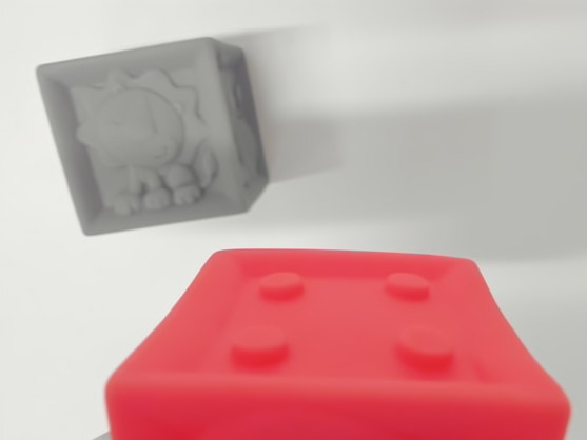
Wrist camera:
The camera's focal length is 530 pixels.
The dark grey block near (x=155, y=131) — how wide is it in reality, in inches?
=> 2.7
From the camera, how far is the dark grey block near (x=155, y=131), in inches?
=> 6.5
